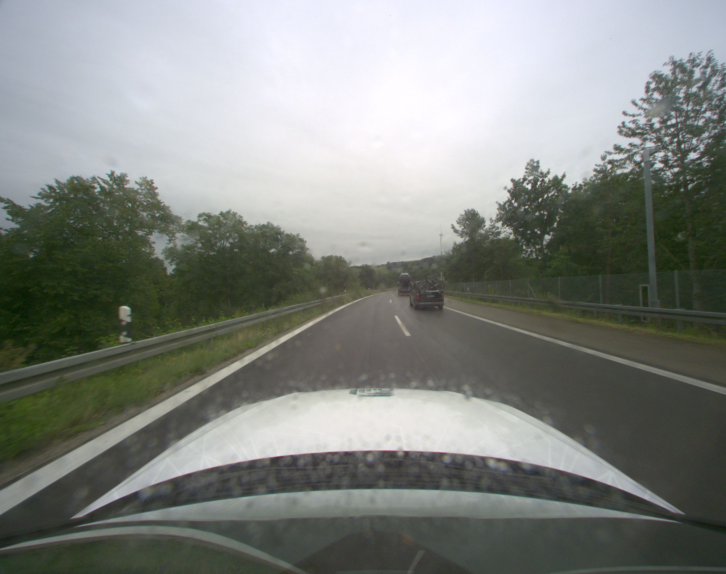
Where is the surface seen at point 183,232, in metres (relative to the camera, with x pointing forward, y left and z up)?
(21.15, 14.40, 4.08)

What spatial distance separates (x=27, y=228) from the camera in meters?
13.9

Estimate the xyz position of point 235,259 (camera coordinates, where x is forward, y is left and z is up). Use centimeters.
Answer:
(3300, 1617, 313)

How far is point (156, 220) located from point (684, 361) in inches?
1006

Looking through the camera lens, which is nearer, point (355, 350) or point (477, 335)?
point (355, 350)

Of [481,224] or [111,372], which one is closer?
[111,372]

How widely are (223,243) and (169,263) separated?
19.1ft

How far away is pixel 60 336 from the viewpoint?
13.4m

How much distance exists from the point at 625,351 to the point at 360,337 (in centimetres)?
625

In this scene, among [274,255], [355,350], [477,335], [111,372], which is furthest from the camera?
[274,255]

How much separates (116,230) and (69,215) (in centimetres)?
213

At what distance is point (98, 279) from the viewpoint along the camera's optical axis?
605 inches

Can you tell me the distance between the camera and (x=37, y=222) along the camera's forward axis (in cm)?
1336

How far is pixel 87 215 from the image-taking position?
48.6 feet

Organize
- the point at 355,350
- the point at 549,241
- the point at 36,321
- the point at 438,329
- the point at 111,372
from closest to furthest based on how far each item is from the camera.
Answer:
the point at 111,372 < the point at 355,350 < the point at 438,329 < the point at 36,321 < the point at 549,241

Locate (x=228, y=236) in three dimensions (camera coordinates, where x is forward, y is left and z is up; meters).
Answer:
(31.77, 16.37, 5.65)

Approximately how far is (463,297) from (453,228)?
12960 mm

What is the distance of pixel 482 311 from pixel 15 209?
24.1m

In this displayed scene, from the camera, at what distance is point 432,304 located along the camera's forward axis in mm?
16572

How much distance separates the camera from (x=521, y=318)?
12263 millimetres

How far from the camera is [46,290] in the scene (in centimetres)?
1275

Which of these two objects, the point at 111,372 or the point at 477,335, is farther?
the point at 477,335

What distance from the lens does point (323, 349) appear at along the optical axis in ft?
21.4
